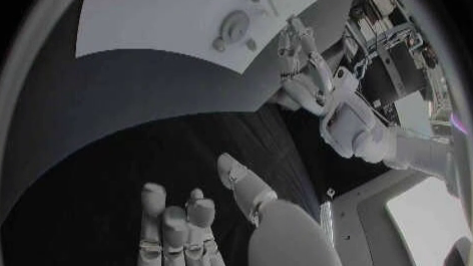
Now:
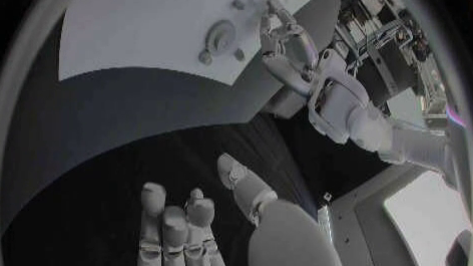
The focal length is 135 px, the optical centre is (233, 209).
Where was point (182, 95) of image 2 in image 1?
[194, 81]
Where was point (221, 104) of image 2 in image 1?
[231, 92]
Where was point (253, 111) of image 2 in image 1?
[260, 101]
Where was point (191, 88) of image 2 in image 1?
[203, 74]
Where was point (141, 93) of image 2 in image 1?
[155, 76]
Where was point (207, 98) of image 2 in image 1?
[218, 85]
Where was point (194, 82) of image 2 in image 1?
[206, 69]
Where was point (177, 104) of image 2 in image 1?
[188, 90]
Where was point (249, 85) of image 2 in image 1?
[258, 75]
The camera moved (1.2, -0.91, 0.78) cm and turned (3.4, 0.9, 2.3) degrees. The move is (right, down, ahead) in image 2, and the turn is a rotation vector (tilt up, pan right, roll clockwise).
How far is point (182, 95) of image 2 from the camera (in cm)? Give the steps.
Match in image 1: (194, 81)
Lens distortion: too large to triangulate
Depth: about 25.2 cm
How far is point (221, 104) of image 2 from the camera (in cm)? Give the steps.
Match in image 1: (231, 92)
Lens distortion: too large to triangulate
Depth: about 41.2 cm
